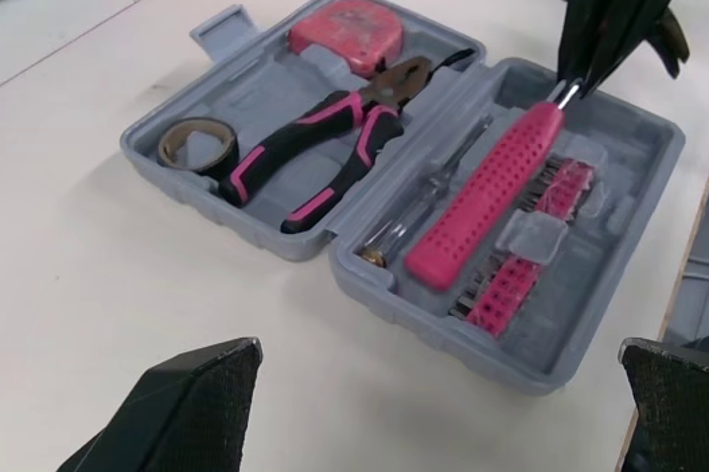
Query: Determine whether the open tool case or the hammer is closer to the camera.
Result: The hammer
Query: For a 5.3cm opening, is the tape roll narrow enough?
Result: Yes
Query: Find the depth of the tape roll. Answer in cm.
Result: 28.4cm
